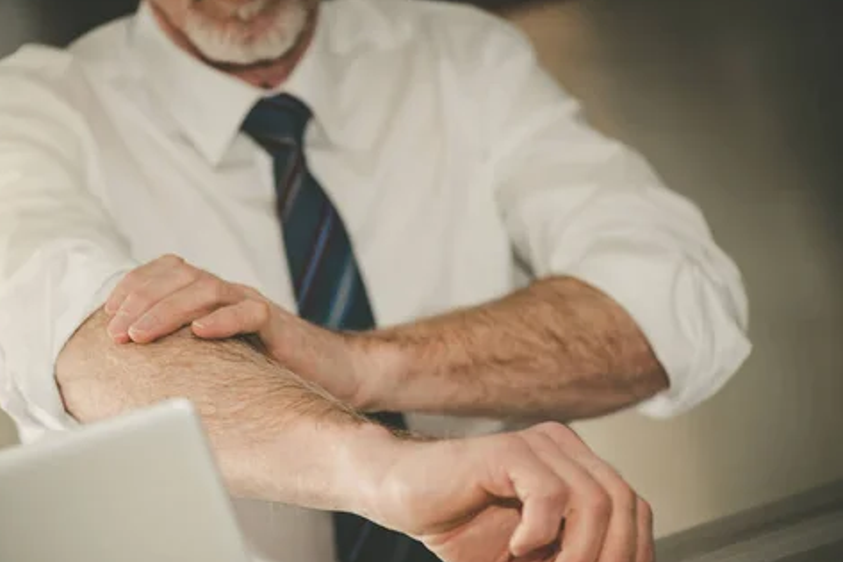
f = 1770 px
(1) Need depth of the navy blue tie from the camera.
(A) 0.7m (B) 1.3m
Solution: B
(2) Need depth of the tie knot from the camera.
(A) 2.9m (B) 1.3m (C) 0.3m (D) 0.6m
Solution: B
